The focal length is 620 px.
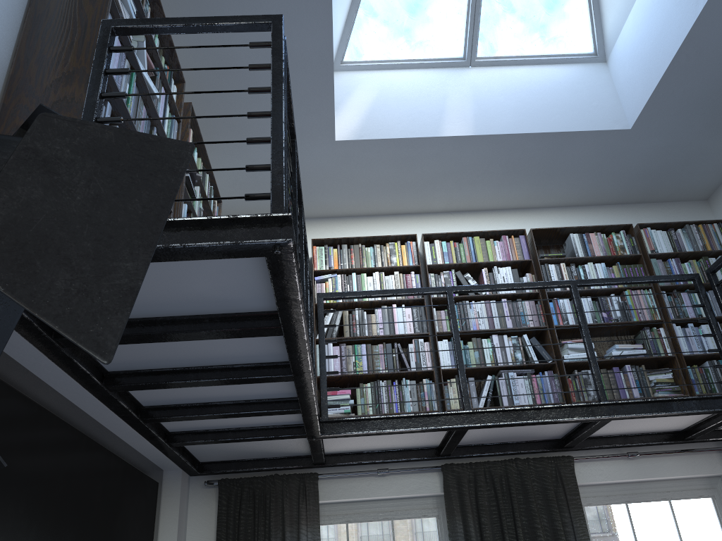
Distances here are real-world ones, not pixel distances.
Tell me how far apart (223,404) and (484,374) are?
2.21m

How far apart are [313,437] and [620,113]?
3.30 meters

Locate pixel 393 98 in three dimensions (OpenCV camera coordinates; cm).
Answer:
(25, -113, 480)

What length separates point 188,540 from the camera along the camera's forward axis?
418cm

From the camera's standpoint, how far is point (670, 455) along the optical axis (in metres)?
4.52

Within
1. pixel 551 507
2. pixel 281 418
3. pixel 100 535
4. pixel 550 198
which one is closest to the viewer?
pixel 100 535

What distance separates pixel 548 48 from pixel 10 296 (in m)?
5.18

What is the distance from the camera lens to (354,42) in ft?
16.0

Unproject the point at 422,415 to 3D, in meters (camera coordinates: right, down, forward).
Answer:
(0.36, 1.00, 3.68)

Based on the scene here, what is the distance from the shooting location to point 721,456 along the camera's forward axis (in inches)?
178

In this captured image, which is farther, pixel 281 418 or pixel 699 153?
pixel 699 153

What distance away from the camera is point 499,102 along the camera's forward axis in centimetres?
480

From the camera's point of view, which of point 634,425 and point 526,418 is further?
point 634,425

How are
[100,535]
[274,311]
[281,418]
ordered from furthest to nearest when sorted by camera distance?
[281,418] → [100,535] → [274,311]

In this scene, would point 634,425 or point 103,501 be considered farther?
point 634,425

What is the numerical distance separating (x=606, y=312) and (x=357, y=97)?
2.52 meters

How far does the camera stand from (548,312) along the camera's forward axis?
189 inches

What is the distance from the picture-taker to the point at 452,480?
170 inches

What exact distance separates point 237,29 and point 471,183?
3.32m

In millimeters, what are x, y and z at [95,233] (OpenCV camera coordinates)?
(-188, -8, 444)

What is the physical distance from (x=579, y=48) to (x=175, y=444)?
4.18 meters

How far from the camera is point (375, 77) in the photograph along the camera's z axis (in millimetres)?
4903

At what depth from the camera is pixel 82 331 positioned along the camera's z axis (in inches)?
15.8
